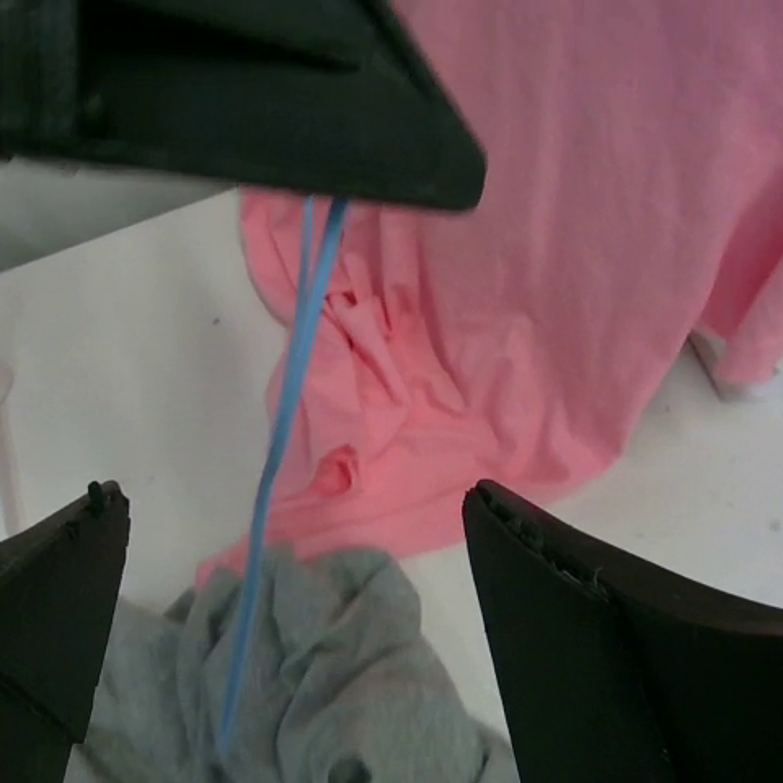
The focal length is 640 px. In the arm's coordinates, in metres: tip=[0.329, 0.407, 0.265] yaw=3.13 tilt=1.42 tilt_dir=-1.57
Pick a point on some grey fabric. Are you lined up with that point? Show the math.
Grey fabric: at (348, 697)
Where the gripper would land if it went straight down: (340, 664)
Gap right in the picture ≈ 0.003 m
Gap up in the picture ≈ -0.019 m
Picture right, in the arm's axes = (cos(yaw), sin(yaw)) = (cos(3.13), sin(3.13)) = (-1.000, 0.012)
Picture up, in the arm's axes = (-sin(yaw), cos(yaw)) = (-0.012, -1.000)
Move = gap right × picture right + gap up × picture up = 0.003 × (-1.000, 0.012) + (-0.019) × (-0.012, -1.000) = (-0.003, 0.019) m
New position = tip + move = (0.329, 0.407) + (-0.003, 0.019) = (0.326, 0.426) m
Distance to move = √((-0.003)² + 0.019²) = 0.019 m
Lined up (within 0.02 m)? 0.019 < 0.02, so yes
